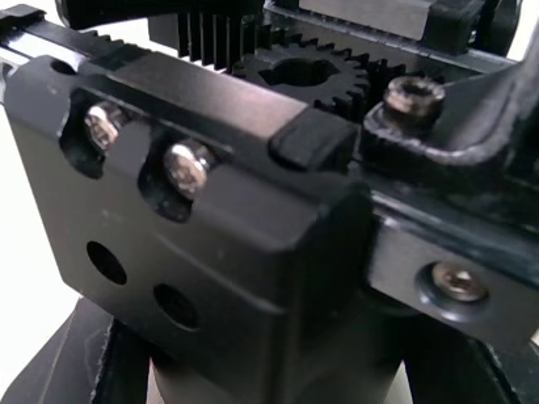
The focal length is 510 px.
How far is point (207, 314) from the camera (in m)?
0.052
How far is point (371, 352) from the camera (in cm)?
6.7
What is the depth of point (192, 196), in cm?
5.0
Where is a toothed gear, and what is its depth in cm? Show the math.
Pixel: (320, 75)
Endpoints: (256, 50), (369, 93)
Size in pixels = √((369 − 256)² + (93 − 50)²) = 121 px
Actual size ≈ 1.5 cm
Distance from the camera = focal length × actual size ÷ size in pixels = 510 × 1.5 ÷ 121 = 6.3 cm
